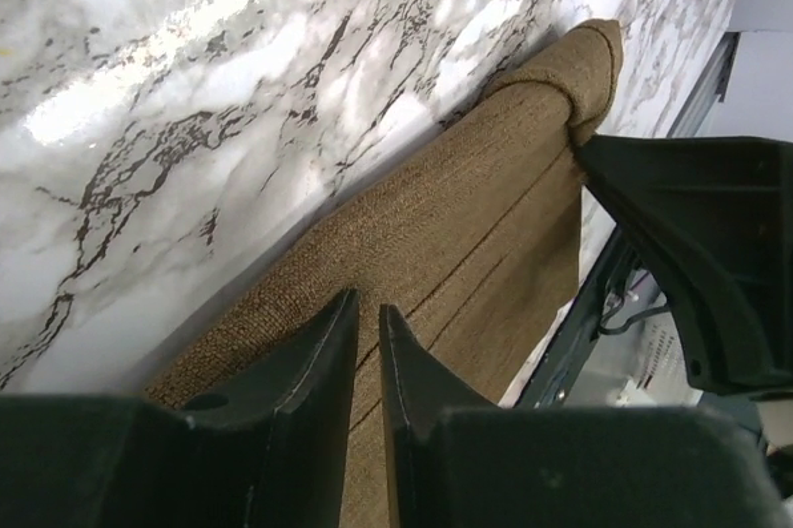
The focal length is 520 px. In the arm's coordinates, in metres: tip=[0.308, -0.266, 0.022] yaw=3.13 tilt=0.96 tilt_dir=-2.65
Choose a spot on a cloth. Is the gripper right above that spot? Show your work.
Cloth: at (463, 240)
Going straight down, the gripper lands at: (356, 314)
Error right in the picture ≈ 0.057 m
Error up in the picture ≈ 0.003 m
Picture right, in the arm's axes = (cos(yaw), sin(yaw)) = (cos(3.13), sin(3.13)) = (-1.000, 0.012)
Picture up, in the arm's axes = (-sin(yaw), cos(yaw)) = (-0.012, -1.000)
Move = error right × picture right + error up × picture up = 0.057 × (-1.000, 0.012) + 0.003 × (-0.012, -1.000) = (-0.057, -0.002) m
New position = tip + move = (0.308, -0.266) + (-0.057, -0.002) = (0.251, -0.268) m
Length of the move = √((-0.057)² + (-0.002)²) = 0.057 m
Lined up (within 0.02 m)? 0.057 ≥ 0.02, so no
